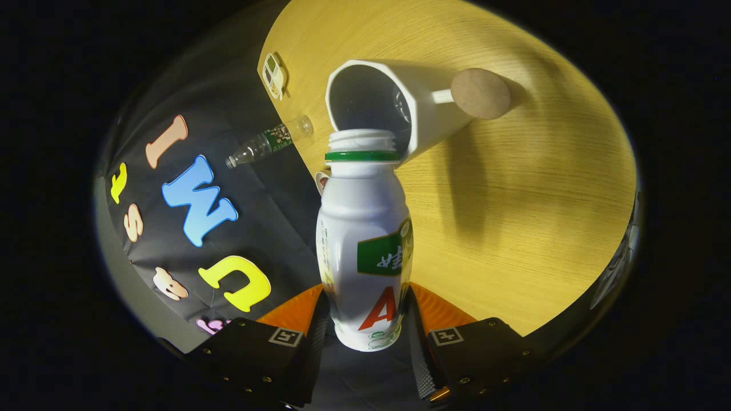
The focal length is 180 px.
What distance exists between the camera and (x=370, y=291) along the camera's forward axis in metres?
0.091

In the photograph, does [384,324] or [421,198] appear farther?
[421,198]

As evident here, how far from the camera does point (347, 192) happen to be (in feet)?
0.280

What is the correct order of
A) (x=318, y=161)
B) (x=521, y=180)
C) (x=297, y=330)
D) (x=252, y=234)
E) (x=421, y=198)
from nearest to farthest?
1. (x=297, y=330)
2. (x=521, y=180)
3. (x=421, y=198)
4. (x=318, y=161)
5. (x=252, y=234)

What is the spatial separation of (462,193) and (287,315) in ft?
0.756

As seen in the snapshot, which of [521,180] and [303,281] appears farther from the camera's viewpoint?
[303,281]

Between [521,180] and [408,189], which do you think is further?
[408,189]

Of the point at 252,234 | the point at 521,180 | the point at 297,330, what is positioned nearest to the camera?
the point at 297,330

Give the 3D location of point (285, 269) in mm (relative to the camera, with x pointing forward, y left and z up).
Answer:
(733, 390, -320)

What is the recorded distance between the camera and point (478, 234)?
0.224 m

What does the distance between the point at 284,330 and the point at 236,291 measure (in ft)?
2.820

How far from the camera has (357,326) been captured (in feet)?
0.325

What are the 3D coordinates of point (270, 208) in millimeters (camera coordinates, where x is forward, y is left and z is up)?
(695, 423, 0)

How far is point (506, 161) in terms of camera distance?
0.142m

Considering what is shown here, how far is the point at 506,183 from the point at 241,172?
2.731ft

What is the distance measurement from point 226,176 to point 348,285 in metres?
0.786

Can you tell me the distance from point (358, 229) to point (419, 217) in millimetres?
241

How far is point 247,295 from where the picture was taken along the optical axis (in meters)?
0.615

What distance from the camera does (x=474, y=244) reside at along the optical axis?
9.41 inches

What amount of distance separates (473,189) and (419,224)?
0.455 ft

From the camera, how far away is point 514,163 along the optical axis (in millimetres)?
136

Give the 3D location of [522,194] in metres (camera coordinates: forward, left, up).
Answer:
(0.145, -0.162, 0.016)

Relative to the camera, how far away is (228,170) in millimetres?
579
